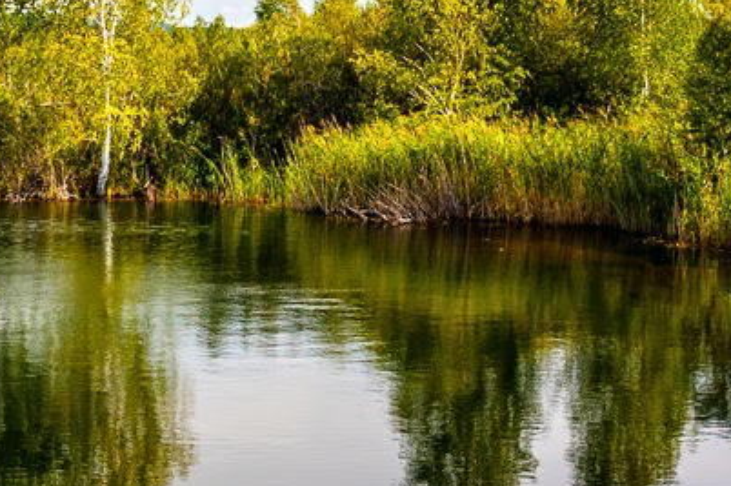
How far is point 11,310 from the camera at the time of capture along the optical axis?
18014 millimetres

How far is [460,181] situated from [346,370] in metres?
15.1

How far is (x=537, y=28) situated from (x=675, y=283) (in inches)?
592

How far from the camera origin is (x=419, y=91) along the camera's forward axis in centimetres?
3266

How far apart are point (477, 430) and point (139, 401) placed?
335 cm

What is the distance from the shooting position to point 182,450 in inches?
455

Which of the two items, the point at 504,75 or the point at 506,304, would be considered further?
the point at 504,75

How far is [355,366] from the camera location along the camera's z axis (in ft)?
49.2

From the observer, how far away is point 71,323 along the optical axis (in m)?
17.2

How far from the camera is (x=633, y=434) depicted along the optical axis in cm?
1258

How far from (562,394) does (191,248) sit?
12.4m

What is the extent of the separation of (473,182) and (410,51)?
600 cm

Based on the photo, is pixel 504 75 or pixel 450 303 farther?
pixel 504 75

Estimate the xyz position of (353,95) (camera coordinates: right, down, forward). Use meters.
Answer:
(-0.33, -4.07, 36.32)

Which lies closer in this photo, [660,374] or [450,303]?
[660,374]

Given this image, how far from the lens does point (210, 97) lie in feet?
121

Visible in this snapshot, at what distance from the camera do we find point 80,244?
2545 cm

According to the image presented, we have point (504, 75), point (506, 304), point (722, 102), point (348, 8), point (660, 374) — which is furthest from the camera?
point (348, 8)

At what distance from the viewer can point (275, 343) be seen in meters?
16.2

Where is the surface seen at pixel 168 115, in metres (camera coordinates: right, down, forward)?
(-5.41, -3.49, 35.74)

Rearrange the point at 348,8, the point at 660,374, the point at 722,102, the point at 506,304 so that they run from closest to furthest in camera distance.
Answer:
the point at 660,374, the point at 506,304, the point at 722,102, the point at 348,8

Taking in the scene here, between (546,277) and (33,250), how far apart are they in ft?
31.4

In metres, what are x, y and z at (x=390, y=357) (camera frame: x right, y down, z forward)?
(0.28, 1.33, 15.54)
